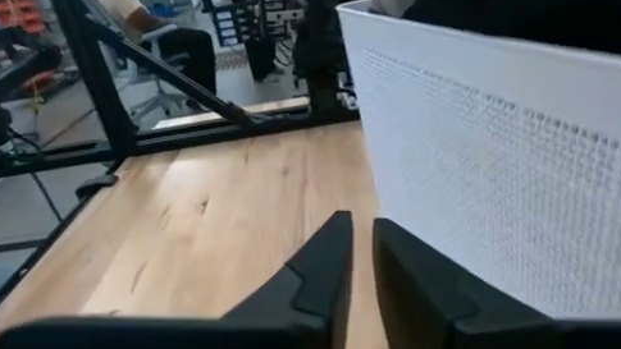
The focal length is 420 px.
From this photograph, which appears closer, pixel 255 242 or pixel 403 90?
pixel 403 90

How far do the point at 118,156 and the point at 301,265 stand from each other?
2.462ft

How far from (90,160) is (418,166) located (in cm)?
66.7

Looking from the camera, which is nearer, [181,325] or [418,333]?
[181,325]

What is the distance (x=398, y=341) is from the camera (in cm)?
8.3

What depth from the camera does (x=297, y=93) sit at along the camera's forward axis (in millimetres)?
710

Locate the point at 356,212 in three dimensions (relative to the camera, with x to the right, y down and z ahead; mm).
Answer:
(52, 43, 468)

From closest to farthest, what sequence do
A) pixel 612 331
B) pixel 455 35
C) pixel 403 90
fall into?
pixel 612 331 → pixel 455 35 → pixel 403 90

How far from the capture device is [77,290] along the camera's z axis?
1.392 ft

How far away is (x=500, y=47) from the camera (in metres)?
0.15

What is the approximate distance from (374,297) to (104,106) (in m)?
0.58

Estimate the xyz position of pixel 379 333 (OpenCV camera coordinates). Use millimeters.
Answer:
(54, 123, 319)

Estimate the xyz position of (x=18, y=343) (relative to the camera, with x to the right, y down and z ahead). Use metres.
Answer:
(-0.025, 0.014, 0.035)

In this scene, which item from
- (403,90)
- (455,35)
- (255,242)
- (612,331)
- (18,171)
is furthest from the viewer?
(18,171)

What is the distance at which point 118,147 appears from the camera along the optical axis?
737mm

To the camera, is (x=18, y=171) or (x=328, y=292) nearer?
(x=328, y=292)

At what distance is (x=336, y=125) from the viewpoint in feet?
2.31

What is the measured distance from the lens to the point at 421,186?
10.93 inches

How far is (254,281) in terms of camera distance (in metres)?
0.39

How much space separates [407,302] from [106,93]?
73.7 cm

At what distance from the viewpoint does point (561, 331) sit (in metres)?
0.04

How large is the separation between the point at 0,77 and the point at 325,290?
906 mm

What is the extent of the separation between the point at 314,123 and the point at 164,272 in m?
0.38
